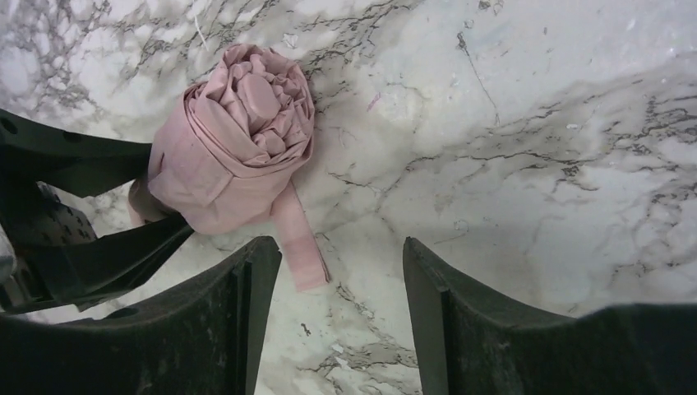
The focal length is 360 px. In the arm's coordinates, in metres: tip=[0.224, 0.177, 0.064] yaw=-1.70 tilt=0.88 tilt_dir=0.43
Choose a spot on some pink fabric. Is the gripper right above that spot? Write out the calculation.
Pink fabric: pixel (233, 139)
Spot straight below the gripper: (393, 220)
Offset right in the picture ~ -0.054 m
Offset up in the picture ~ 0.043 m
Picture right, in the arm's axes = (cos(yaw), sin(yaw)) = (cos(-1.70), sin(-1.70)) = (-0.129, -0.992)
Picture up, in the arm's axes = (-sin(yaw), cos(yaw)) = (0.992, -0.129)
Move = offset right * picture right + offset up * picture up = -0.054 * (-0.129, -0.992) + 0.043 * (0.992, -0.129) = (0.050, 0.048) m
Goal = tip + move = (0.224, 0.177) + (0.050, 0.048) = (0.274, 0.225) m
Length of the move = sqrt(0.050**2 + 0.048**2) = 0.069 m
Lined up (within 0.02 m)? 0.069 >= 0.02, so no
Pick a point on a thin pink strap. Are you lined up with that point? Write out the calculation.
Thin pink strap: pixel (298, 244)
Spot straight below the gripper: (393, 220)
Offset right in the picture ~ -0.066 m
Offset up in the picture ~ -0.023 m
Picture right, in the arm's axes = (cos(yaw), sin(yaw)) = (cos(-1.70), sin(-1.70)) = (-0.129, -0.992)
Picture up, in the arm's axes = (-sin(yaw), cos(yaw)) = (0.992, -0.129)
Move = offset right * picture right + offset up * picture up = -0.066 * (-0.129, -0.992) + (-0.023) * (0.992, -0.129) = (-0.014, 0.068) m
Goal = tip + move = (0.224, 0.177) + (-0.014, 0.068) = (0.210, 0.245) m
Length of the move = sqrt((-0.014)**2 + 0.068**2) = 0.069 m
Lined up (within 0.02 m)? 0.069 >= 0.02, so no
